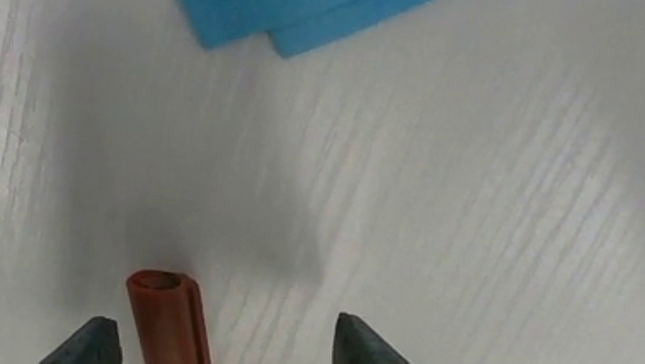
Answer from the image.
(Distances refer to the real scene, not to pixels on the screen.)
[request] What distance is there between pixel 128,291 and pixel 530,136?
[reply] 9 cm
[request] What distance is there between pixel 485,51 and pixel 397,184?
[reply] 3 cm
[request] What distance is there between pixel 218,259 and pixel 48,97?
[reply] 5 cm
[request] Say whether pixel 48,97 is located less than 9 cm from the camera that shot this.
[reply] no
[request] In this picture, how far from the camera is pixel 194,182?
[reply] 15 cm
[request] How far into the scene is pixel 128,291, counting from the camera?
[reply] 15 cm
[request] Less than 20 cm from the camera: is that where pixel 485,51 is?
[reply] yes
